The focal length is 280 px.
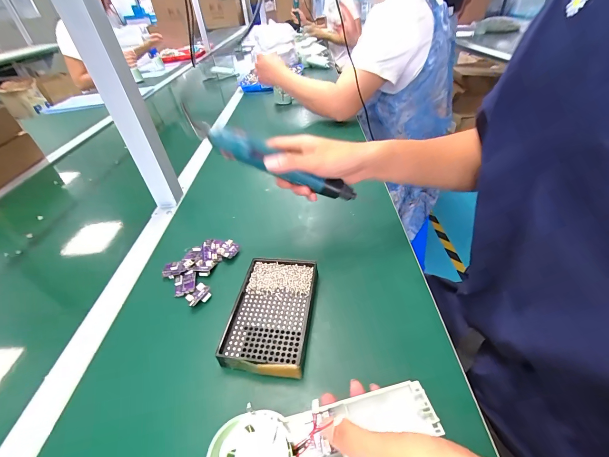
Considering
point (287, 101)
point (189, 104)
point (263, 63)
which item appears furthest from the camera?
point (189, 104)

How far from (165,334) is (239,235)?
18.6cm

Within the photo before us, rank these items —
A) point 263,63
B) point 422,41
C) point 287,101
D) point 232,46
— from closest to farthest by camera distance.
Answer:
point 422,41 < point 263,63 < point 287,101 < point 232,46

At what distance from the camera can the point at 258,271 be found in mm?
371

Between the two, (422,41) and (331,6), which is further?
(331,6)

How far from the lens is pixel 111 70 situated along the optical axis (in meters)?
0.414

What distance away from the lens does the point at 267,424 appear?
0.758 ft

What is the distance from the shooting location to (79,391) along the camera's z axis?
28.9 centimetres

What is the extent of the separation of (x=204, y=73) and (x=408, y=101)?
3.172 feet

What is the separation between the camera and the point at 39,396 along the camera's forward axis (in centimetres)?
28.4

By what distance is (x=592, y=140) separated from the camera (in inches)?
8.14

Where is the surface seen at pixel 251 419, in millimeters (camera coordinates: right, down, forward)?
(-44, 159, 233)

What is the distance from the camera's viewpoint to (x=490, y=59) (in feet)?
5.266

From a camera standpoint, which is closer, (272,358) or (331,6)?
(272,358)

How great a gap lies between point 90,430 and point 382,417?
284 millimetres

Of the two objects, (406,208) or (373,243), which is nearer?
(373,243)

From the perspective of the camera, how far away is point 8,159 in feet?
2.141

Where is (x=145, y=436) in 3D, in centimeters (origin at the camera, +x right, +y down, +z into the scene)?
(-16.4, 21.4, 28.9)

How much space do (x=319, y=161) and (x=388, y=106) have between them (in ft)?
1.966

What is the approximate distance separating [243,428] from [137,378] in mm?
160

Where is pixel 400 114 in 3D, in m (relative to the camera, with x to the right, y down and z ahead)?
(0.283, -0.334, 0.823)

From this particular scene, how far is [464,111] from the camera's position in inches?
63.75

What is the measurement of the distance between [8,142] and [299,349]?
823 mm
